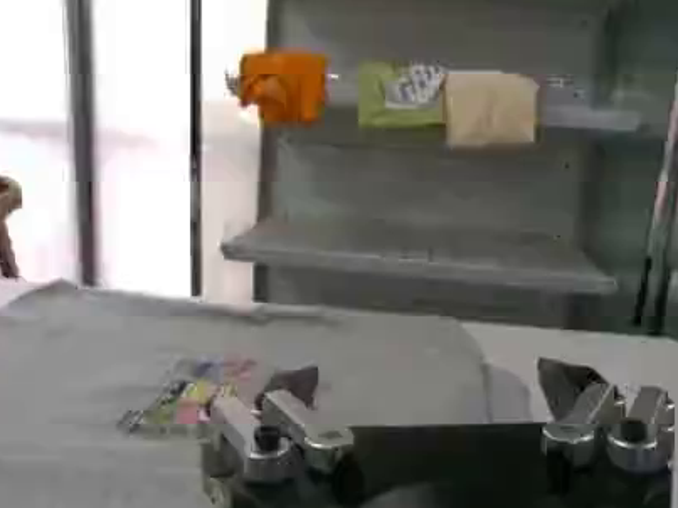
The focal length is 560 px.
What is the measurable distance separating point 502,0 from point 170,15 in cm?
103.7

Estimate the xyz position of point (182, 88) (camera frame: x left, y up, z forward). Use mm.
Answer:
(494, 533, 1882)

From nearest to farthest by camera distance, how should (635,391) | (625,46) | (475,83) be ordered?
(635,391), (475,83), (625,46)

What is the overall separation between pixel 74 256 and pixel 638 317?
6.069 ft

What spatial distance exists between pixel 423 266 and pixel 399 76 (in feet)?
1.354

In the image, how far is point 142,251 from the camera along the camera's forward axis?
204.1cm

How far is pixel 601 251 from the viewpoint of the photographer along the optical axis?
1.376 metres

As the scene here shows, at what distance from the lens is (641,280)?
1.083 meters

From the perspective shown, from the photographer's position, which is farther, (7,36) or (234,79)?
(7,36)

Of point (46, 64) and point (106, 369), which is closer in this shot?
point (106, 369)

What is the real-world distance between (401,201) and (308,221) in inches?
10.57

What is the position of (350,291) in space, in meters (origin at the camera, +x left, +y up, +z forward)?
(-0.040, -0.111, 1.643)

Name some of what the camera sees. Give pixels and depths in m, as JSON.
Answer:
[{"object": "T-shirt", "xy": [27, 396], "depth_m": 0.500}]

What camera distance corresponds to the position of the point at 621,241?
1.347m

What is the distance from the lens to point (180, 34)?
1.846 m

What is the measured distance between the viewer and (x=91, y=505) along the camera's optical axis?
36.8 centimetres

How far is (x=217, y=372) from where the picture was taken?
55.2 centimetres

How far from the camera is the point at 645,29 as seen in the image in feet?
4.221
